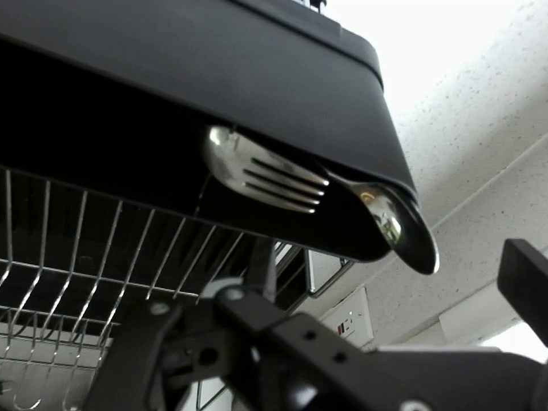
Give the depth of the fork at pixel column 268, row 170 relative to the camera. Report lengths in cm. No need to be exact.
17 centimetres

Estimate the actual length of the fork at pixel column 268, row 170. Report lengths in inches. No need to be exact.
2 inches

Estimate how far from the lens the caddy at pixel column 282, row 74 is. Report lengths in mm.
196 millimetres

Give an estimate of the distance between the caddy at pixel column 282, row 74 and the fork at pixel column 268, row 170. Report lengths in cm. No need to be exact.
6 centimetres

